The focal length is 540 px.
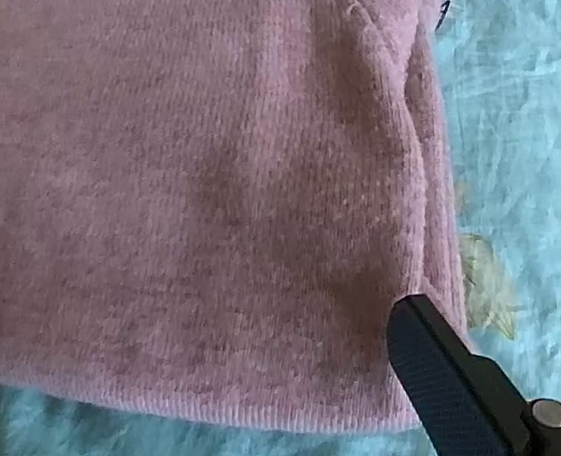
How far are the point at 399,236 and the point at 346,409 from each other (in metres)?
0.05

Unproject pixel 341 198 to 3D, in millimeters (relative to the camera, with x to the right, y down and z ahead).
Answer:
(16, -8, 142)

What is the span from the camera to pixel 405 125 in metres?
0.15

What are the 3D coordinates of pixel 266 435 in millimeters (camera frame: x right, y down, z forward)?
(-2, 65, 159)

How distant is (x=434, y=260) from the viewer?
0.15 metres

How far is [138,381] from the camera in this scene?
134 millimetres

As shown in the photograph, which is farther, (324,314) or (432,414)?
(324,314)

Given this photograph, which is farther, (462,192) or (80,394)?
(462,192)

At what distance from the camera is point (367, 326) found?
134 mm

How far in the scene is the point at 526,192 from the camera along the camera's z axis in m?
0.19

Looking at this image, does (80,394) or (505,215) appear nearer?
(80,394)

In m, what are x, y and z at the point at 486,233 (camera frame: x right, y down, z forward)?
(0.076, 0.004, 0.186)

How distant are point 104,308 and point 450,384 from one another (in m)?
0.09

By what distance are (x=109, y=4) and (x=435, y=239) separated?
135 millimetres

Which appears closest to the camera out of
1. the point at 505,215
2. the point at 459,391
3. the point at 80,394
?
the point at 459,391

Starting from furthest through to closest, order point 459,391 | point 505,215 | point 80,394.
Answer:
point 505,215
point 80,394
point 459,391

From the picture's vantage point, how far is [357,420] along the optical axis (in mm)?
133

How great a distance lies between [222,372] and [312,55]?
0.319 ft

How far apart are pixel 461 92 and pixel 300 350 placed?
0.14 m

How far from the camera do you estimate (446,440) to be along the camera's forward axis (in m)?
0.09

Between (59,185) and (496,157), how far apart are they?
0.16 metres

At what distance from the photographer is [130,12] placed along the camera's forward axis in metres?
0.17

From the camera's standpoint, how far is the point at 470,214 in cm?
19.0
